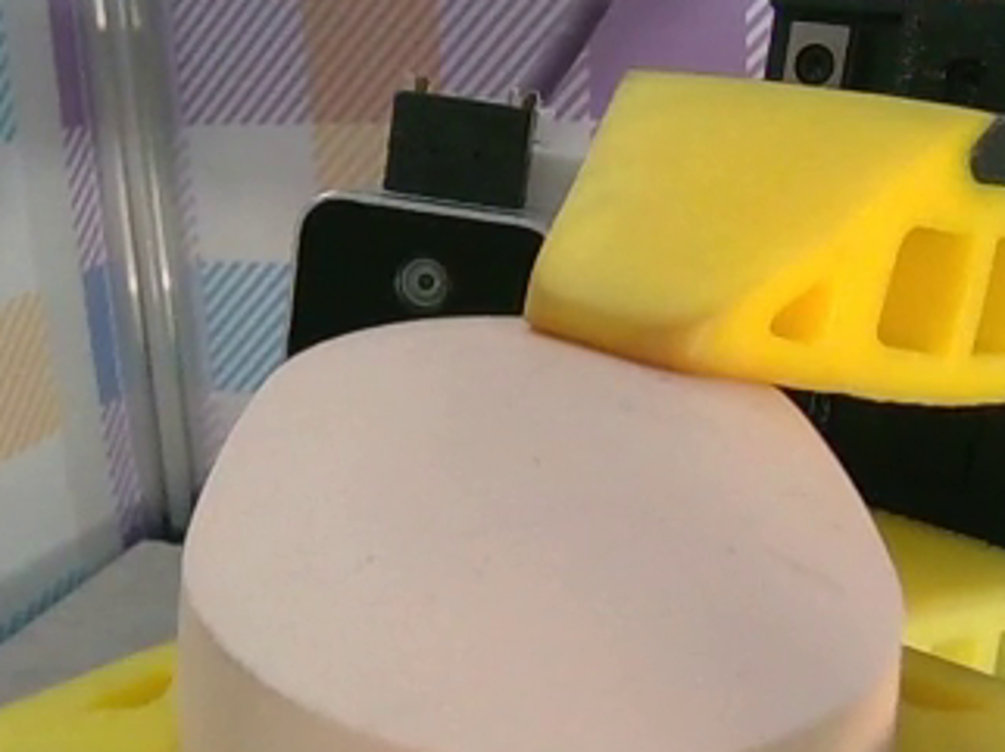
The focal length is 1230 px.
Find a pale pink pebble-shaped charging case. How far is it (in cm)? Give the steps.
Location: (544, 606)
Edges: (179, 653), (900, 653)
Size in the image = 900 - 179 = 721 px
True size ~ 3.6 cm
Distance = focal length * true size / size in the image = 1230 * 3.6 / 721 = 6.1 cm
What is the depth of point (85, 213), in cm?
75.6
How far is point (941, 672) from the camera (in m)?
0.08
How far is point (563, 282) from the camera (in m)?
0.09
